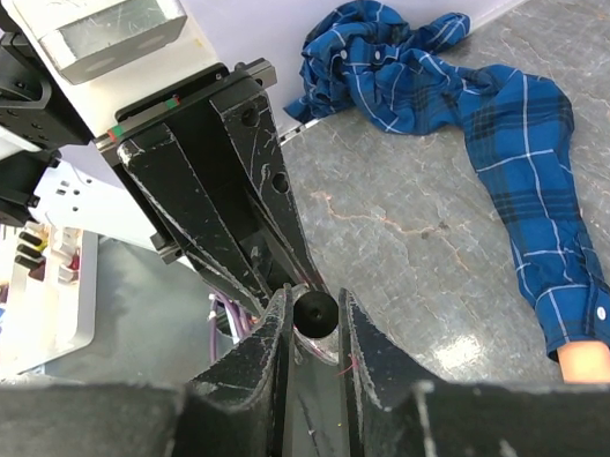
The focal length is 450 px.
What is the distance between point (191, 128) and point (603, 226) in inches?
19.43

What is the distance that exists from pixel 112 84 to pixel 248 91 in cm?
5.1

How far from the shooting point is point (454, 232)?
0.564m

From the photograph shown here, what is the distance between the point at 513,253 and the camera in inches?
19.87

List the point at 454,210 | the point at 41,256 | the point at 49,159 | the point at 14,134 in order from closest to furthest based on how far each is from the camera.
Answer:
the point at 14,134 → the point at 49,159 → the point at 454,210 → the point at 41,256

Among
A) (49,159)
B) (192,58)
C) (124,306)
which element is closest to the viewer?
(192,58)

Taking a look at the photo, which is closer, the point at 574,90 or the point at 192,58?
the point at 192,58

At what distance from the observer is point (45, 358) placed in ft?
2.382

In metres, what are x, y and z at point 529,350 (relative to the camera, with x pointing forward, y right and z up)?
(0.469, 0.241, -0.131)

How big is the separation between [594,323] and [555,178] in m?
0.170

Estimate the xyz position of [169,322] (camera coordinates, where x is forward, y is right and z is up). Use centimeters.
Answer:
(68.7, -20.4, -14.2)

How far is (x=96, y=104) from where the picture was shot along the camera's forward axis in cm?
17.5

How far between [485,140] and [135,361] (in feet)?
1.906

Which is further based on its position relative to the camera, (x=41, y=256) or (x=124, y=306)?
(x=41, y=256)

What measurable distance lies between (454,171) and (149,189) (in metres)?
0.505

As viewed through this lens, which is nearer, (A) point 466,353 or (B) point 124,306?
(A) point 466,353

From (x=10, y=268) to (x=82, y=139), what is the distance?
2.251ft

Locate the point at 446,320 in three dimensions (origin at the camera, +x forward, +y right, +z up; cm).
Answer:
(52.0, 16.6, -10.8)

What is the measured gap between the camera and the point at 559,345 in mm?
415

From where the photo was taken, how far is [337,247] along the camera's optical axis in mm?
626

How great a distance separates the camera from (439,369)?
498mm

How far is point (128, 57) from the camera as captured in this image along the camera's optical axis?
0.161m

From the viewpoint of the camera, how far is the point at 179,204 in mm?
186
